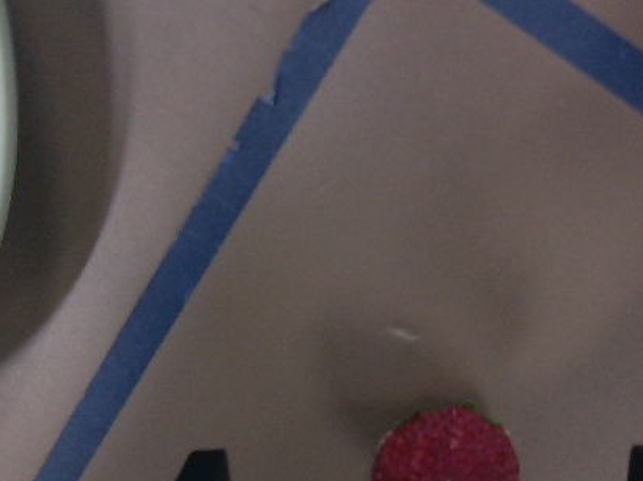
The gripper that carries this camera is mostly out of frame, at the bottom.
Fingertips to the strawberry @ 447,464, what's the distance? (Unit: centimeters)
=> I estimate 1.2 cm.
